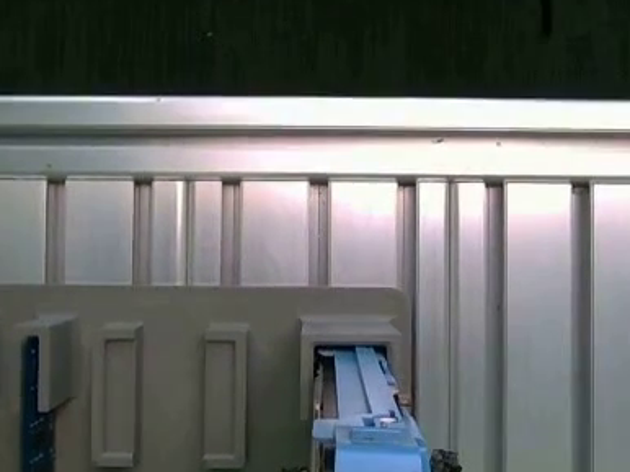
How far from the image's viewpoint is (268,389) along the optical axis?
0.278 metres

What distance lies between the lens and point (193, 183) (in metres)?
0.291

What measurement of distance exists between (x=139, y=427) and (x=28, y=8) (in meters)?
1.047

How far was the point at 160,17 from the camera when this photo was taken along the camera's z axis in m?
1.106

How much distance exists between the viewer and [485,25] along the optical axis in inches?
43.25

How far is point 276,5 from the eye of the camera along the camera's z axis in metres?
1.103

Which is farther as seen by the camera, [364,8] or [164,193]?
[364,8]

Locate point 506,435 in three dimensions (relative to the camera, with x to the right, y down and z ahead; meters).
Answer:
(0.086, 0.089, 0.289)

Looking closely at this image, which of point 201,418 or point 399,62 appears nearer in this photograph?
point 201,418

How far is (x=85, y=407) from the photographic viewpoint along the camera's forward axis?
27.9 centimetres

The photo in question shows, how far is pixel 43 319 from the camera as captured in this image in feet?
0.892

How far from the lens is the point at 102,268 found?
0.290m

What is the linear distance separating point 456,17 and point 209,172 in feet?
3.042

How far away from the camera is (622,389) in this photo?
29.0 cm

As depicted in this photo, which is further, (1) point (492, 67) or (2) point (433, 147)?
(1) point (492, 67)

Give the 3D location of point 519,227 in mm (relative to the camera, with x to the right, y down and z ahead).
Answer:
(93, -4, 291)

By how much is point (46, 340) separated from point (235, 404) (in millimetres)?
81

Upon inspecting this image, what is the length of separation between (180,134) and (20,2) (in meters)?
1.002

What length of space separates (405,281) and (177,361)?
10.6 cm

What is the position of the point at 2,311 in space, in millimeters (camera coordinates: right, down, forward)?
(-136, 32, 282)

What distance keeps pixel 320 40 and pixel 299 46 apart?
0.038 meters
